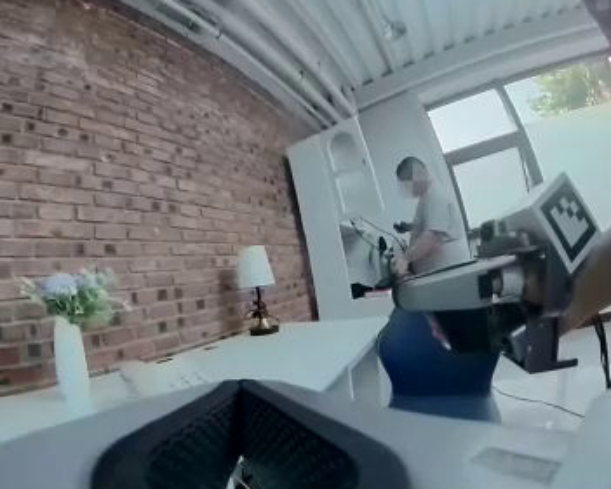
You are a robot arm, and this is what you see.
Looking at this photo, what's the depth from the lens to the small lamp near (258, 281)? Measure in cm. About 106.6 centimetres from the camera.
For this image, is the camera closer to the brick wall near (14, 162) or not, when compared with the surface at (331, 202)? Yes.
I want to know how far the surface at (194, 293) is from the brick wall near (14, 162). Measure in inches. Straight line: 31.5 inches.
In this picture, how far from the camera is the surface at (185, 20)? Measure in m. I'd estimate 1.219 metres.
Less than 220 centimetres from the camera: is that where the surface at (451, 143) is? No.
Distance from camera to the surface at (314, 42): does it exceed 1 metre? Yes.
